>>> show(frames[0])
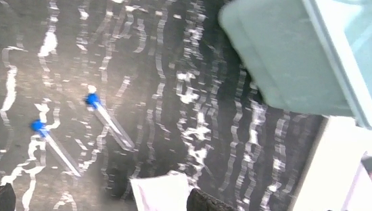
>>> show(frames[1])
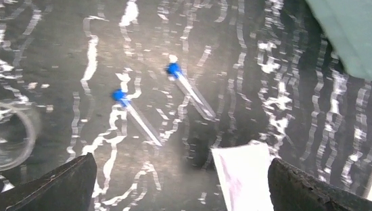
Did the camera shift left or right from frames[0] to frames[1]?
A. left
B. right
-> A
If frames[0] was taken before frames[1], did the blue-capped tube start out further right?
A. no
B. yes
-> A
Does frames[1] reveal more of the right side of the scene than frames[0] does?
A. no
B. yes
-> A
